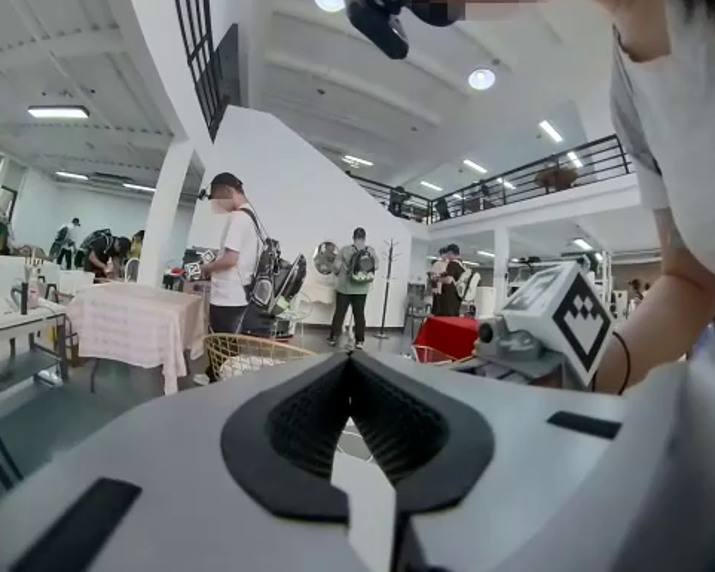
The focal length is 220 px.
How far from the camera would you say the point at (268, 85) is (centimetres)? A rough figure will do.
431cm from the camera.
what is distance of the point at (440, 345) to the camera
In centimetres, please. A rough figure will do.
The point at (440, 345) sits about 147cm away.
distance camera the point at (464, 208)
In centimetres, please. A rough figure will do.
I'd estimate 553cm.
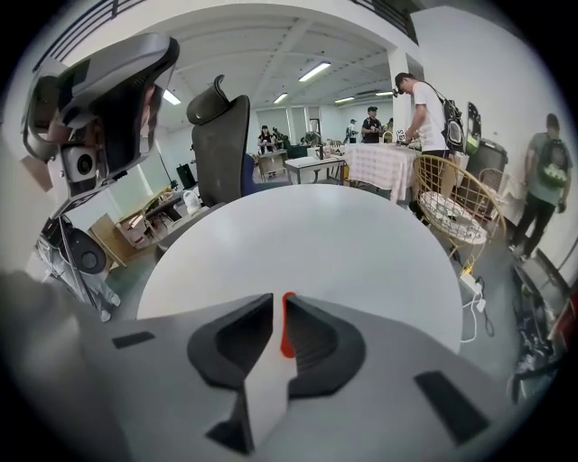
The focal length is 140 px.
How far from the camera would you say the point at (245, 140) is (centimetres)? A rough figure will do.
47cm from the camera.
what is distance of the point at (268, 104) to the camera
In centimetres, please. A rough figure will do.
The point at (268, 104) sits about 413cm away.
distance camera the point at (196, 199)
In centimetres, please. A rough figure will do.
I'd estimate 69cm.
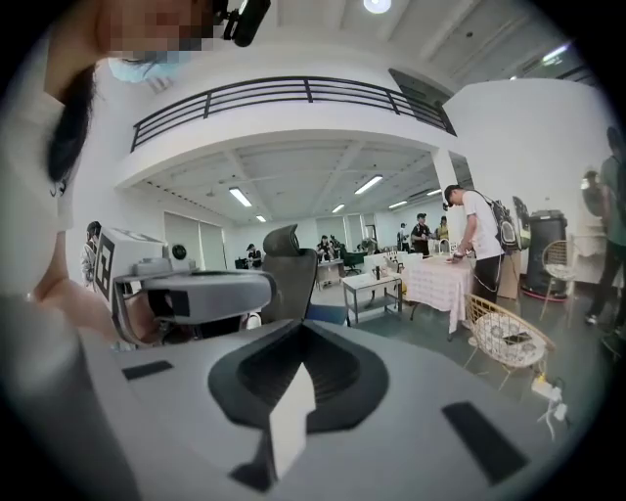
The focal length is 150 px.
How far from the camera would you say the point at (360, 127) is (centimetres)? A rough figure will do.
154cm from the camera.
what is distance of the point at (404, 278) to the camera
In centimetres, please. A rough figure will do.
The point at (404, 278) sits about 143cm away.
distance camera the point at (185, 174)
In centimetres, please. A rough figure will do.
I'd estimate 217cm.
